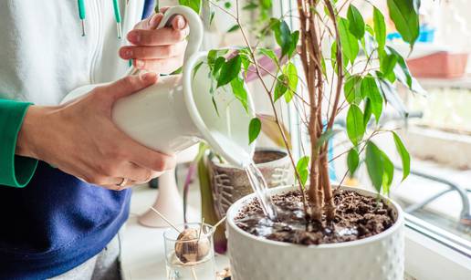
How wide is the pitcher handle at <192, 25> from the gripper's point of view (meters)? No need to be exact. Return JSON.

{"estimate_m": 0.05}

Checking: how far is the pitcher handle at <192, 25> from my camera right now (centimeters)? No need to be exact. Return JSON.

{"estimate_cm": 81}

